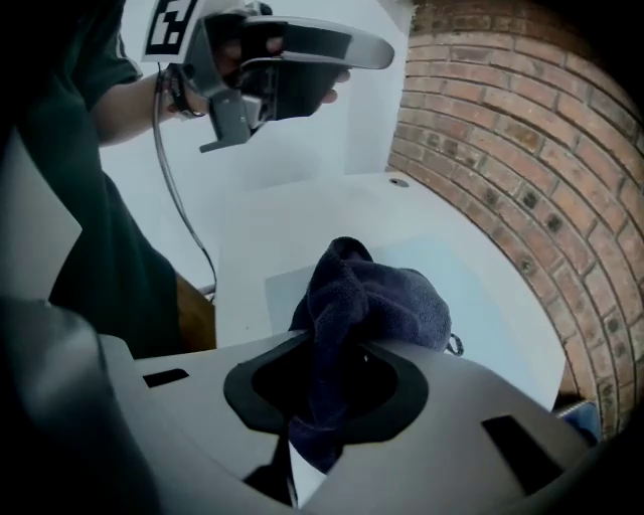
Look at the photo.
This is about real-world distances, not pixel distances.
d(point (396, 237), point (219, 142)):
12.0 in
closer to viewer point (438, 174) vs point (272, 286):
point (272, 286)
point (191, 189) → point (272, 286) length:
22.7 in
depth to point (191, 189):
17.2 in
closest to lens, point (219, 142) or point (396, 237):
point (219, 142)
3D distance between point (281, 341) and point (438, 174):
22.7 in
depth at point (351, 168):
21.9 in
